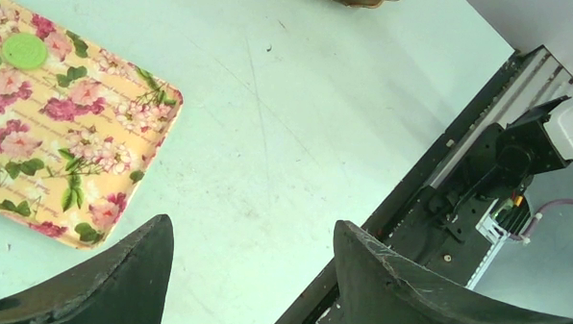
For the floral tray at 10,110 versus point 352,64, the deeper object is point 352,64.
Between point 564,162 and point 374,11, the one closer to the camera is point 564,162.
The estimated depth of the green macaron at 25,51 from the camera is 17.5 inches.
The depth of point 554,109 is 18.7 inches.
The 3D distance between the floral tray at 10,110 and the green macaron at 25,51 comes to 2.8 inches.
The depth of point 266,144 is 20.5 inches.
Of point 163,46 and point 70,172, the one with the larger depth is point 163,46.
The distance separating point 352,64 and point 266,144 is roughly 7.5 inches.
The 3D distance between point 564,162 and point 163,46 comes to 18.9 inches.
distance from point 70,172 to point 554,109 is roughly 20.9 inches
